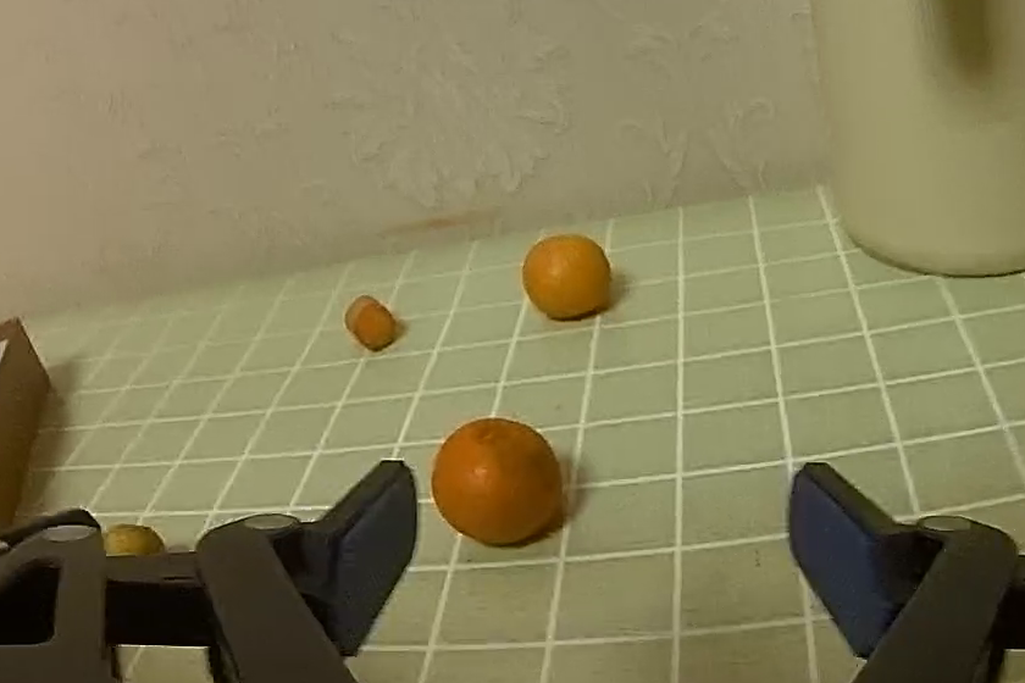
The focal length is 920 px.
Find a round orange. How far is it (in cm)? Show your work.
Position in the image: (498, 483)
Endpoints: (497, 418), (497, 544)
Size in pixels = 544 - 418 = 126 px
Physical size ~ 4.1 cm
Depth = focal length * physical size / size in pixels = 920 * 4.1 / 126 = 29.9 cm
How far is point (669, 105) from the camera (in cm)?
48.9
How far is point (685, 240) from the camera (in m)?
0.455
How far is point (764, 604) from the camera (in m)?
0.248
